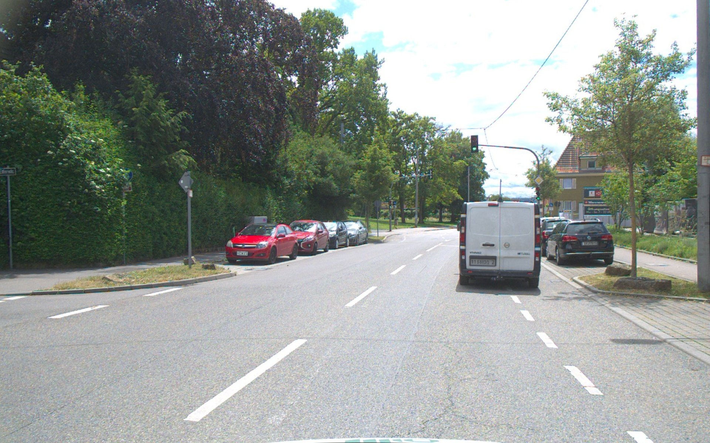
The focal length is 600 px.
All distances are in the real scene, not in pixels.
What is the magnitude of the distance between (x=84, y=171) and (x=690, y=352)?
1691 centimetres

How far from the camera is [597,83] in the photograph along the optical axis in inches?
546

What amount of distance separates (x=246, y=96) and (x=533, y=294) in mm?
17606

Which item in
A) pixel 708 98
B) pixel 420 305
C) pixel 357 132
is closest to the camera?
pixel 420 305

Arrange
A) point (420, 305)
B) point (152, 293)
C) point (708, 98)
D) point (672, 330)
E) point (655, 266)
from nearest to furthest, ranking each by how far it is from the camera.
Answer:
1. point (672, 330)
2. point (420, 305)
3. point (708, 98)
4. point (152, 293)
5. point (655, 266)

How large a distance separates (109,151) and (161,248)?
13.6 ft

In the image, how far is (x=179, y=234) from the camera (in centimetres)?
2322

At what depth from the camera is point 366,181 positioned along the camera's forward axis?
42.4 meters

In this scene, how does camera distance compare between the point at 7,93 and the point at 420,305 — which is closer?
the point at 420,305

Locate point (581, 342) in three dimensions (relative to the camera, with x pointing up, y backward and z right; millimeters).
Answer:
(-1535, -7687, 2846)

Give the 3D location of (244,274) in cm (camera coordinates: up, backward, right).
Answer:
(-163, -1793, -348)

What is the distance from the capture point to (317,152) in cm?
4136

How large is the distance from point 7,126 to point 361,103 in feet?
116

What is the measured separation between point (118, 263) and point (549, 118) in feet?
45.8

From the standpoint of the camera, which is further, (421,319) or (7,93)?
(7,93)

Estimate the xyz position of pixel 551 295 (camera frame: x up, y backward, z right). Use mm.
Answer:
(-1556, -12565, 4006)

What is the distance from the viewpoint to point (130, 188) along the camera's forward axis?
19.8 metres

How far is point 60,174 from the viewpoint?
1788 cm

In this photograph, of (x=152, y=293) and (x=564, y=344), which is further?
(x=152, y=293)

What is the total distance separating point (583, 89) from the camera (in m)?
14.2

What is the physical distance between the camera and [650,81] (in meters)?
14.3

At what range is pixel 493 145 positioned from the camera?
37.5 m

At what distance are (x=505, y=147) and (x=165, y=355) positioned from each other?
33023mm
